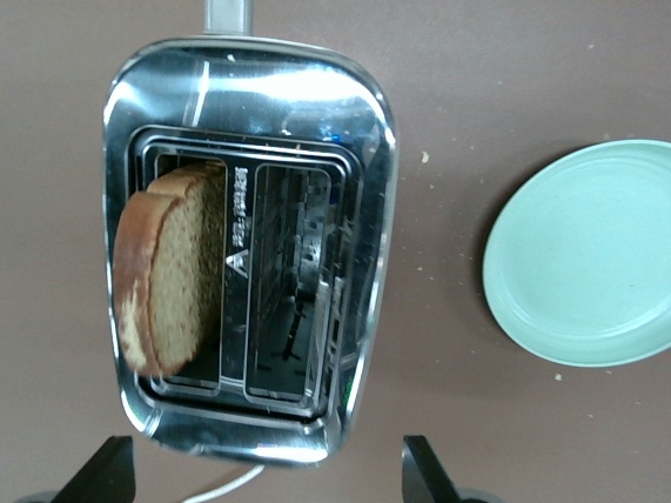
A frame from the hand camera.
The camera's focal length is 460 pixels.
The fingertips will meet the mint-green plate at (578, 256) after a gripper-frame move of 25.3cm to the right, 5.6cm up and 23.5cm forward.
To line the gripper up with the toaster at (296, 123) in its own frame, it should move 0.9cm to the right and 12.8cm up.
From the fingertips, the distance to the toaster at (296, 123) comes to 14.2cm.
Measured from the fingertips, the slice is 10.1cm away.
